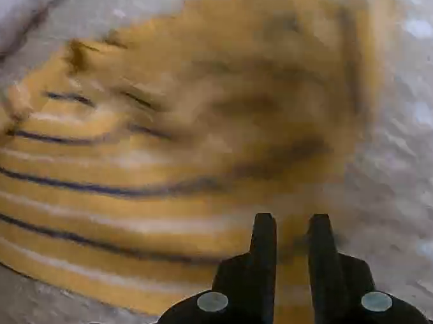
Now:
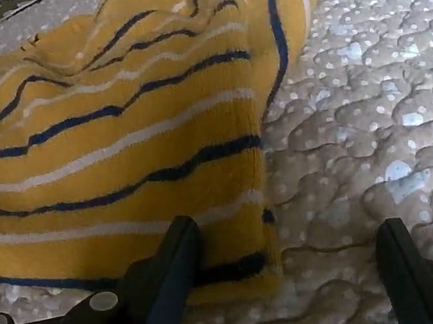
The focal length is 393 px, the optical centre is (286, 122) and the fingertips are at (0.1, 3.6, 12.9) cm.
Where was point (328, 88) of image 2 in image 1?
[398, 154]
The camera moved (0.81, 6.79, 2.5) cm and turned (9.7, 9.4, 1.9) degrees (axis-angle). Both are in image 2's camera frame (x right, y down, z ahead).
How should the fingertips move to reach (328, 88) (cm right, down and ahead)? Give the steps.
Match in image 1: (398, 154)
Lens distortion: small
Corrected for the turn = (398, 154) rotated by (-9.7, -9.4, -1.9) degrees = (335, 218)
Disparity in y = 218 - 88 = 130 px
Pixels from centre = 218 - 122 = 96 px
Depth = (focal length * move down - pixels from centre * move ahead) / disparity = (393 * 6.79 - 96 * 2.5) / 130 = (2668.47 - 240) / 130 = 2428.47 / 130 = 18.7 cm
Right of the camera = (x - centre x) * depth / focal length = (328 - 286) * 18.7 / 393 = 2.0 cm
Down from the camera = (y - centre y) * depth / focal length = (88 - 122) * 18.7 / 393 = -1.6 cm
From the fingertips = (right, down, depth) - fingertips = (2.0, -1.6, 18.7) - (0.1, 3.6, 12.9) = (1.9, -5.2, 5.8) cm
If I closed now, would that point be between the fingertips? no
